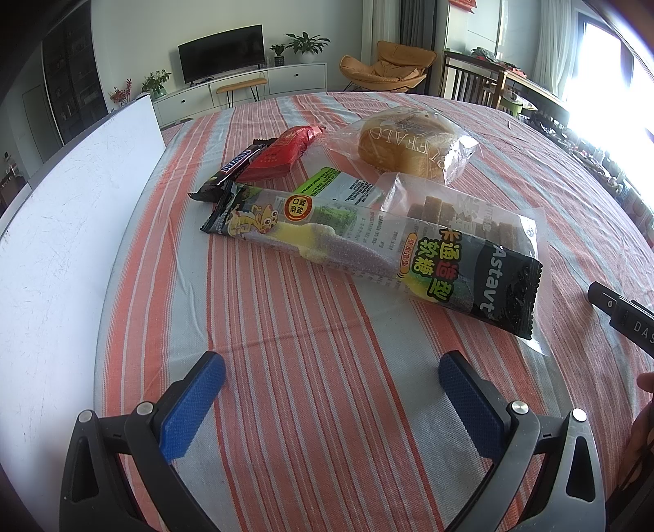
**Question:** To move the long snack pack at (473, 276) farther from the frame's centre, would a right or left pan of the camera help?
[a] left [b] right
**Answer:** [a] left

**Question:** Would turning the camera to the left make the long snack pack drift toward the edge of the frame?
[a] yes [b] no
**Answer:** [a] yes

